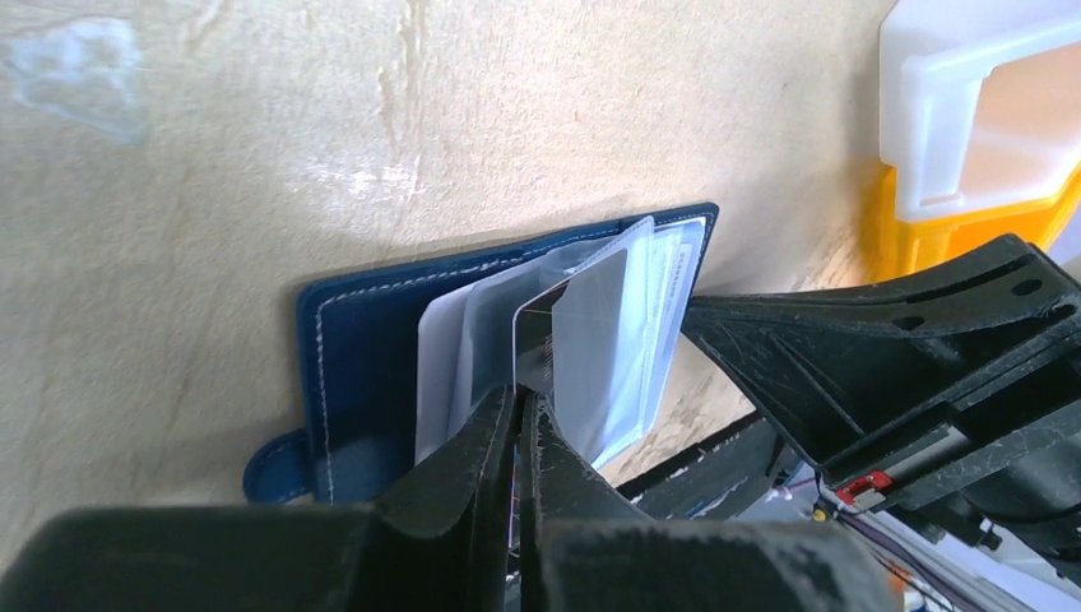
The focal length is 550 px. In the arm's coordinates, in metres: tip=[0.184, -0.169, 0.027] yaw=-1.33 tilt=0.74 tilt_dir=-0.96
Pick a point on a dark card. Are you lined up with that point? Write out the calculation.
Dark card: at (541, 337)
Spot straight below the gripper: (488, 373)
Offset right in the image ≈ 0.016 m
Offset up in the image ≈ 0.007 m
Image right, in the arm's axes = (cos(yaw), sin(yaw)) = (cos(-1.33), sin(-1.33)) = (0.238, -0.971)
Image up, in the arm's axes = (-sin(yaw), cos(yaw)) = (0.971, 0.238)
Move = offset right * image right + offset up * image up = 0.016 * (0.238, -0.971) + 0.007 * (0.971, 0.238) = (0.011, -0.014) m
Goal = tip + move = (0.184, -0.169) + (0.011, -0.014) = (0.195, -0.183) m
Length of the move = sqrt(0.011^2 + (-0.014)^2) = 0.018 m
Lined up (within 0.02 m)? 0.018 < 0.02, so yes
